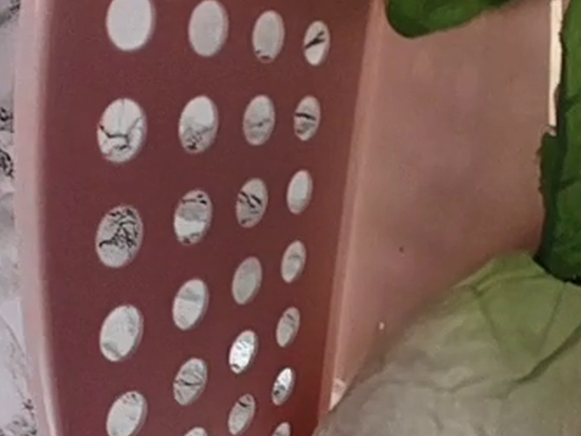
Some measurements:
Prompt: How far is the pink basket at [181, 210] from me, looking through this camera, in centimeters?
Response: 9.3

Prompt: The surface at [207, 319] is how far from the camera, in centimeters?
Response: 10.4

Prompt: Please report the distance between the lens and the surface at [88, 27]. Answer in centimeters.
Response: 7.1

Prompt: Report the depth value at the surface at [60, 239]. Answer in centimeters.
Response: 7.4

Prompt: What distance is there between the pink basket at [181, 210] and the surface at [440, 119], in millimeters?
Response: 61

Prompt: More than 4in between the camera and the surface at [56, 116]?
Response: no

